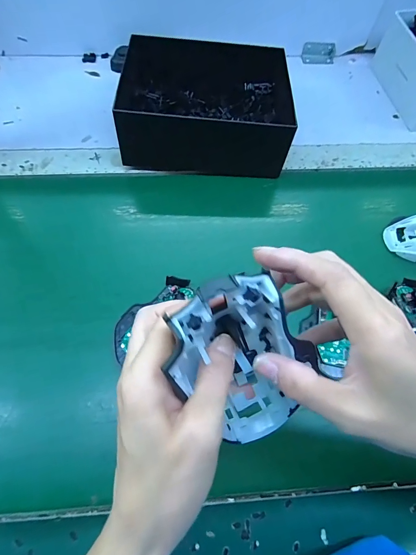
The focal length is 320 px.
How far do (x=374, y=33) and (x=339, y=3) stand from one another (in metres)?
0.09

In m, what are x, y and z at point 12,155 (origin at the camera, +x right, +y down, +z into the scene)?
(-0.287, -0.179, 0.469)

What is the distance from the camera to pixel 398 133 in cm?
52.9

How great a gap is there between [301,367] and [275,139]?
35.2 cm

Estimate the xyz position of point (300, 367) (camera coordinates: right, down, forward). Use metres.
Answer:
(0.049, 0.047, 0.167)

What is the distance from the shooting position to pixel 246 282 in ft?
0.52

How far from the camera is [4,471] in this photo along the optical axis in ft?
1.00

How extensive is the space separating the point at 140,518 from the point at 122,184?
1.386 feet

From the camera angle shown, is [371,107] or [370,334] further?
[371,107]

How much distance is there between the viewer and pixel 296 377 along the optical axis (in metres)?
0.16

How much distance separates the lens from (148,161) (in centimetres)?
46.5

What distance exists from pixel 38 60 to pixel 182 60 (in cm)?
28.7

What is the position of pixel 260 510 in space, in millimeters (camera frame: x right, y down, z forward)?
(48, 213, 292)

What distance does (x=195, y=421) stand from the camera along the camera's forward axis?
15.0 cm

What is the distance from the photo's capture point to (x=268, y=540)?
0.924 ft

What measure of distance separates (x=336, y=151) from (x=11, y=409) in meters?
0.55

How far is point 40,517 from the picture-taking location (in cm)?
28.6

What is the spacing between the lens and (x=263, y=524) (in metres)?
0.29

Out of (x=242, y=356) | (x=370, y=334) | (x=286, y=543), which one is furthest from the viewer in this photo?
(x=286, y=543)

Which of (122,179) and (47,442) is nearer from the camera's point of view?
(47,442)

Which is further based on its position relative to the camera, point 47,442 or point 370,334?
point 47,442

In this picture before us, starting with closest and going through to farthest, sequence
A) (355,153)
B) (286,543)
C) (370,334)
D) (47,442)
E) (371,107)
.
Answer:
(370,334) → (286,543) → (47,442) → (355,153) → (371,107)

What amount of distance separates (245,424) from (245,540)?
16.0 centimetres
